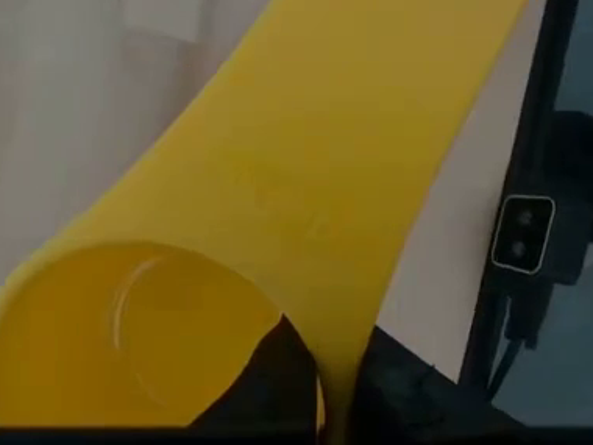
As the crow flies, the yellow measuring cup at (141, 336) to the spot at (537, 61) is 29.7 cm.
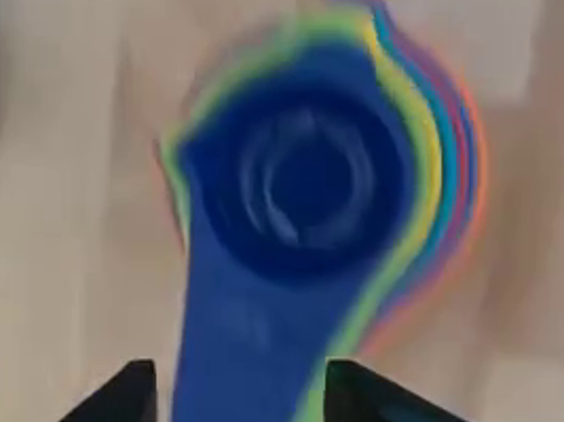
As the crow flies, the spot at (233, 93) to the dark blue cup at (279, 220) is 3.4 cm.
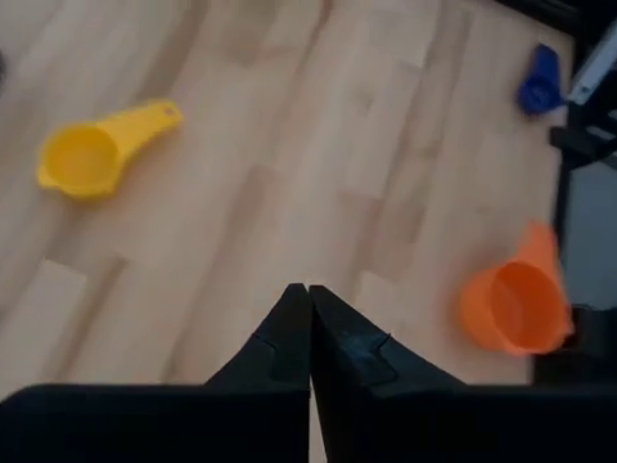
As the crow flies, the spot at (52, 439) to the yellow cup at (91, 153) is 38.1 cm.
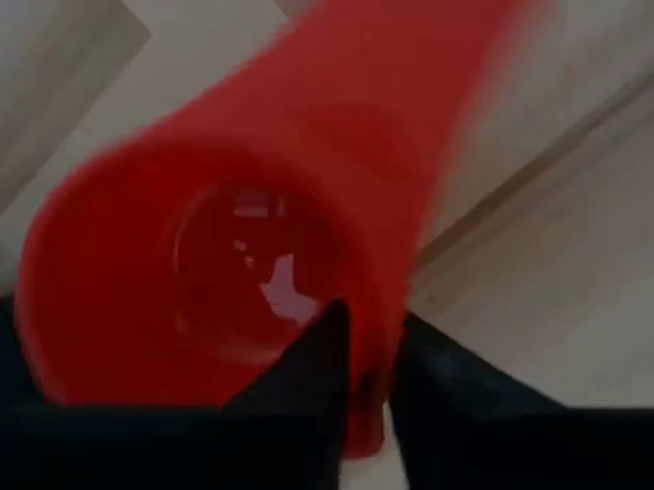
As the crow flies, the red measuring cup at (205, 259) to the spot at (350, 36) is 7.1 cm.
